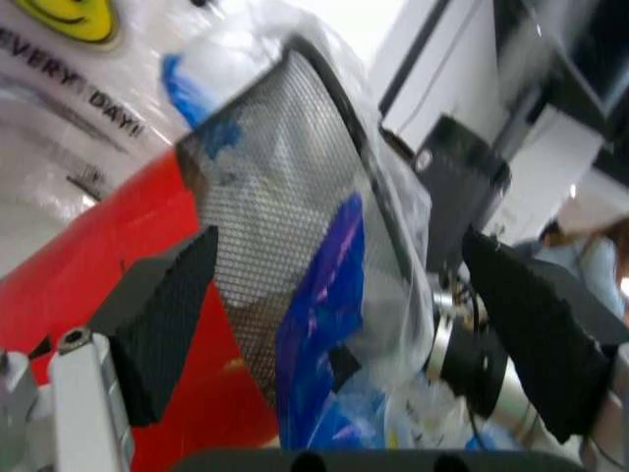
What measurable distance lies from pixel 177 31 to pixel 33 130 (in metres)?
0.164

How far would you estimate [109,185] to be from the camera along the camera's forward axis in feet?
1.202

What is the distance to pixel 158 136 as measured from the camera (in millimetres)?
367

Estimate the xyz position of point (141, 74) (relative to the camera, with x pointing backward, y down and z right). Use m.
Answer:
(-0.346, -0.136, -0.189)

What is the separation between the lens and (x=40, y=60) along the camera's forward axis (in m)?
0.305

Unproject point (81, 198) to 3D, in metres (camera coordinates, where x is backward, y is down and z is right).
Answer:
(-0.361, -0.036, -0.267)

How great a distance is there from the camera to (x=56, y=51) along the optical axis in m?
0.310

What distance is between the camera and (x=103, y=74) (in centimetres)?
33.6

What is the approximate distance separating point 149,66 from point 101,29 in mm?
49

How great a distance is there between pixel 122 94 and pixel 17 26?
8.8 centimetres

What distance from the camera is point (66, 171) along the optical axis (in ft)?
1.149

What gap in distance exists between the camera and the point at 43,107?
320 mm

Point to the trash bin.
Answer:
[276,198]

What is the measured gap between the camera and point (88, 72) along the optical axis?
0.331 metres
